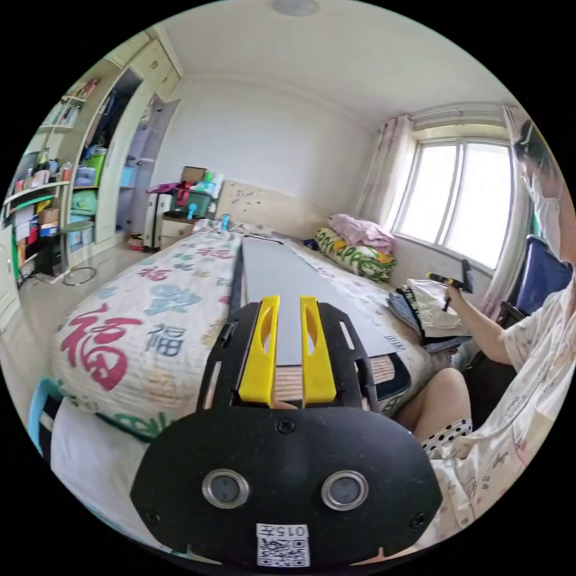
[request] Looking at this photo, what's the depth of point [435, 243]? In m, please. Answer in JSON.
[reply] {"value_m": 1.961}
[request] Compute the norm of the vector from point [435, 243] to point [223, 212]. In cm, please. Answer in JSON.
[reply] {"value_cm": 381.1}
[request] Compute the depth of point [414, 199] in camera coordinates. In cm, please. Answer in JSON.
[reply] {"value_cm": 243.2}
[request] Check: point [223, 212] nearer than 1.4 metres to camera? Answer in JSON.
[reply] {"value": false}
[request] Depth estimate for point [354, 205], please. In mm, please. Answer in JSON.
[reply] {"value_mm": 3638}
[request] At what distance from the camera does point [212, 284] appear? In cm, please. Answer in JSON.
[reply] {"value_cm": 81.6}
